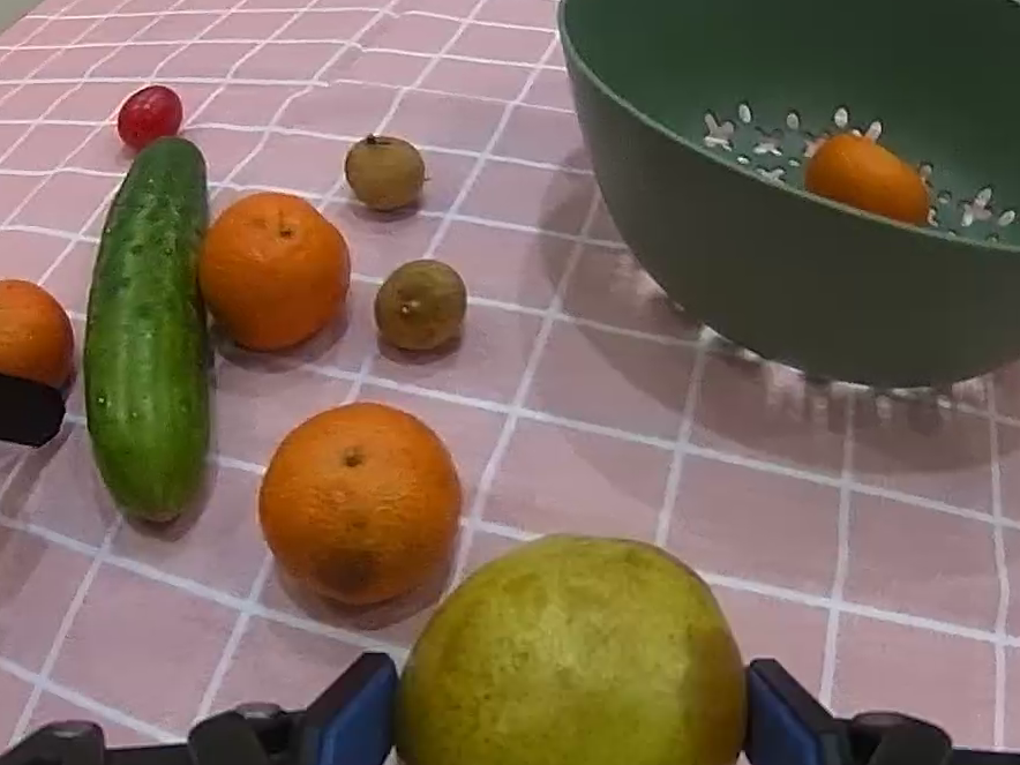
For this image, determine the depth of the small yellow fruit located at (382, 170). Measure in cm.

Close to 28 centimeters.

Which one is closer up, the green colander or the orange located at (362, 492)?

The nearer one is the orange.

The orange located at (362, 492) width in cm?

Just about 5 centimeters.

